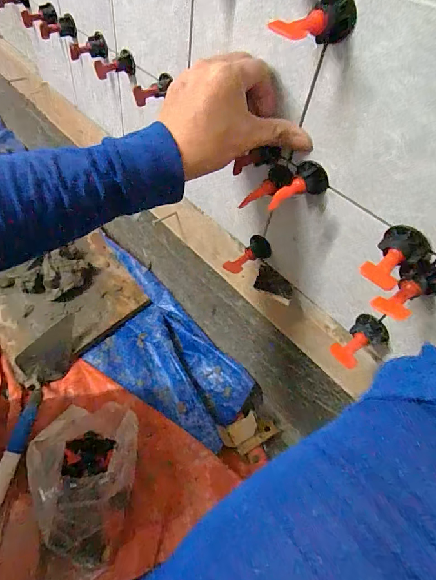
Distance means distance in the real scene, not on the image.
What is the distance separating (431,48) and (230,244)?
0.321 m

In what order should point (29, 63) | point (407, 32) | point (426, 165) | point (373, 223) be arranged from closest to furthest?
point (407, 32), point (426, 165), point (373, 223), point (29, 63)

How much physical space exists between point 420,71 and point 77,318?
747mm

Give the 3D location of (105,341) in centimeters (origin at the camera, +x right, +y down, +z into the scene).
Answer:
(-24.9, 10.8, 79.4)

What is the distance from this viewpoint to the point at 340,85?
0.879 feet

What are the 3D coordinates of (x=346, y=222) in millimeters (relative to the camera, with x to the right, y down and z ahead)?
(117, -64, 337)

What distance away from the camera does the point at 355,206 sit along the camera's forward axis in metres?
0.323

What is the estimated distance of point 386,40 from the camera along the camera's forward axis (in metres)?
0.227

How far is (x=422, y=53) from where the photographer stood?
8.57 inches

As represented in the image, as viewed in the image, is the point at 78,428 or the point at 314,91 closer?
the point at 314,91

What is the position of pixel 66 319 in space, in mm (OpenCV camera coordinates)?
(-336, 62, 786)

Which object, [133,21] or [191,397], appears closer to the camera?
[133,21]

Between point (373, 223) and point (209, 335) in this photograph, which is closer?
point (373, 223)

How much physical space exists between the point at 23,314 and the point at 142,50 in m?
0.610

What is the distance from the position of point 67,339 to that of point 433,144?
0.728 meters

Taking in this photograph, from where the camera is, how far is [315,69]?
0.898ft

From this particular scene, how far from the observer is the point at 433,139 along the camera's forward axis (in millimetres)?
245

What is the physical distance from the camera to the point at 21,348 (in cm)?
74.2

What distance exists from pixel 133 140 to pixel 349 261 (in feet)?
0.768

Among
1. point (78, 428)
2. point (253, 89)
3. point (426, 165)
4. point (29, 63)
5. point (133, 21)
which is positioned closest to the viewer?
point (426, 165)

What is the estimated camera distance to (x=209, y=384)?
0.760 meters

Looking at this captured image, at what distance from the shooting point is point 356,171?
30.2cm

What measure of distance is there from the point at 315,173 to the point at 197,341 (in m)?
0.521
